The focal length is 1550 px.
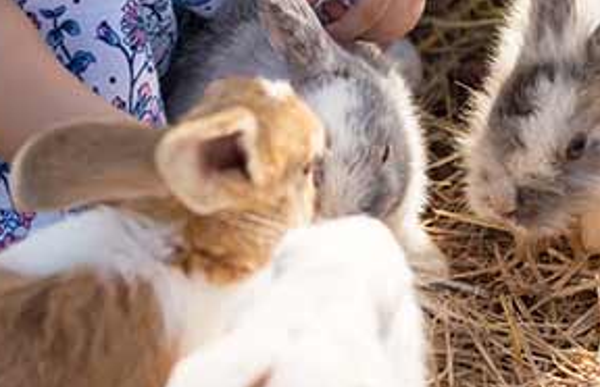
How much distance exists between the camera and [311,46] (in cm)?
246

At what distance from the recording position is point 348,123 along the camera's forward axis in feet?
7.90

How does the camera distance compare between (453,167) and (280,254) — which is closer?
(280,254)

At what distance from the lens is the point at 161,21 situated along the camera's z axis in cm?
265

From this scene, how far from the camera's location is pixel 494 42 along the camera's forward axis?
9.97 feet

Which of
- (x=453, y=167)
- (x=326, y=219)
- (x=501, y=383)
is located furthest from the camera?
(x=453, y=167)

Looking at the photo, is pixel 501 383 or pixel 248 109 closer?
pixel 248 109

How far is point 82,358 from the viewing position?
1.75m

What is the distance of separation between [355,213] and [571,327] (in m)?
0.50

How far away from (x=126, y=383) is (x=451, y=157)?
1283 mm

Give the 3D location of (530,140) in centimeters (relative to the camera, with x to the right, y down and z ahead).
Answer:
(38, -9, 256)

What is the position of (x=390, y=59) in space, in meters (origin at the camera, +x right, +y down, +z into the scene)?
(0.16, -0.24, 2.77)

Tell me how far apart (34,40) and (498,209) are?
80 centimetres

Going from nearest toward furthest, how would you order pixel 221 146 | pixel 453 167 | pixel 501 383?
pixel 221 146
pixel 501 383
pixel 453 167

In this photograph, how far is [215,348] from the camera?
1530mm

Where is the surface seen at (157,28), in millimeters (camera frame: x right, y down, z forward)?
(-242, -281, 2652)

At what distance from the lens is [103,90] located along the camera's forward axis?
2443mm

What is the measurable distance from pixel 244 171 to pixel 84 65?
2.69 ft

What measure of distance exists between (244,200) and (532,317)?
3.35ft

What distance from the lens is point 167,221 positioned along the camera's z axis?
5.96 feet

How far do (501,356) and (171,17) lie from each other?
31.5 inches

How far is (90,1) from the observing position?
2431 mm

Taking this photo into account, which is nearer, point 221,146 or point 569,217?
point 221,146
